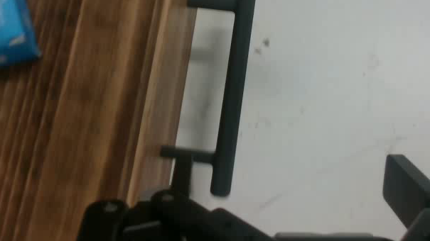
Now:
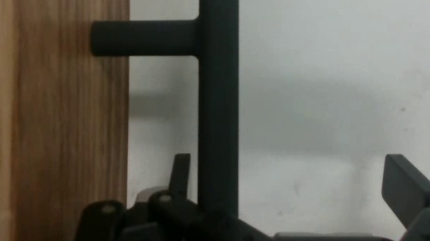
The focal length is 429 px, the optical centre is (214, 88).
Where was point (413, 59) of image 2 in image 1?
[372, 49]
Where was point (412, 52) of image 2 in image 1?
[372, 45]
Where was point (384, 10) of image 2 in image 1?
[358, 21]
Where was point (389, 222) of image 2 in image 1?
[352, 135]
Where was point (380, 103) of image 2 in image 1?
[352, 70]
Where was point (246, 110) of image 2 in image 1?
[276, 66]
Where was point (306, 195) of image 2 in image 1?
[306, 116]
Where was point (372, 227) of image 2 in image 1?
[342, 137]
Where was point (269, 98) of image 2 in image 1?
[290, 61]
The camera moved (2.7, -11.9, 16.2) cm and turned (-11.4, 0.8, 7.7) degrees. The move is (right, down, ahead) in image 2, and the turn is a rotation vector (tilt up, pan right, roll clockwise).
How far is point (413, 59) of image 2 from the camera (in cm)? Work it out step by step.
Match in image 1: (372, 49)
Lens distortion: small
With the camera's turn undone = (372, 49) rotated by (11.4, -0.8, -7.7) degrees = (359, -61)
Parallax in y = -61 − 59 = -120 px
Pixels from centre = -61 − 88 = -149 px
Depth = (focal length × move down − pixels from centre × move ahead) ÷ parallax = (429 × (-11.9) − (-149) × 16.2) ÷ (-120) = (-5105.1 − (-2413.8)) ÷ (-120) = -2691.3 ÷ (-120) = 22.4 cm
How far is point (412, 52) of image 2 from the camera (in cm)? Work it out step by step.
Match in image 1: (372, 45)
Lens distortion: small
With the camera's turn undone = (372, 45) rotated by (11.4, -0.8, -7.7) degrees = (359, -65)
Parallax in y = -65 − 52 = -117 px
Pixels from centre = -65 − 88 = -153 px
Depth = (focal length × move down − pixels from centre × move ahead) ÷ parallax = (429 × (-11.9) − (-153) × 16.2) ÷ (-117) = (-5105.1 − (-2478.6)) ÷ (-117) = -2626.5 ÷ (-117) = 22.4 cm
